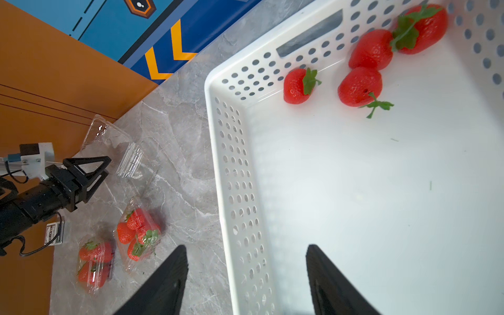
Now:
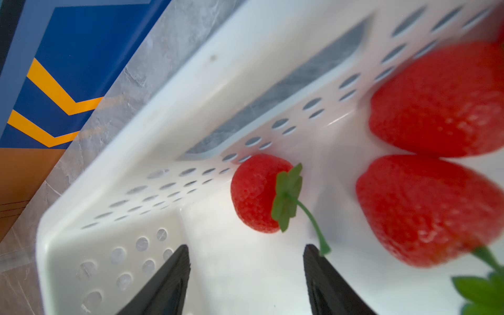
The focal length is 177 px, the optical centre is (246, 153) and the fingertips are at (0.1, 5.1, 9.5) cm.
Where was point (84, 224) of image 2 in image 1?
[225, 77]
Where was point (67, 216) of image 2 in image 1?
[226, 68]
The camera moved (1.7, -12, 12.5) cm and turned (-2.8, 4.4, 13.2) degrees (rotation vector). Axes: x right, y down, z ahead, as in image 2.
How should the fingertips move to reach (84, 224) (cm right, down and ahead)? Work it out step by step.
Match in image 1: (225, 77)
Lens distortion: small, but non-square pixels can throw off triangulation
Estimated depth ≈ 8.9 cm
Right of the camera ≈ -8.2 cm
Down from the camera ≈ 3.4 cm
Offset = (right, down, depth) - fingertips = (-8.2, 3.4, 8.9) - (0.1, 5.1, 9.5) = (-8.3, -1.7, -0.6) cm
Between the fingers? no
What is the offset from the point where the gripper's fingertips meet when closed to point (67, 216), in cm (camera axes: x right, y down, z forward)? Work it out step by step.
Match in image 1: (226, 68)
Lens distortion: small, but non-square pixels can throw off triangulation
Estimated depth ≈ 7.8 cm
Right of the camera ≈ -8.0 cm
Down from the camera ≈ 2.6 cm
Offset = (right, down, depth) - fingertips = (-8.0, 2.6, 7.8) - (0.1, 5.1, 9.5) = (-8.1, -2.5, -1.7) cm
Between the fingers? no
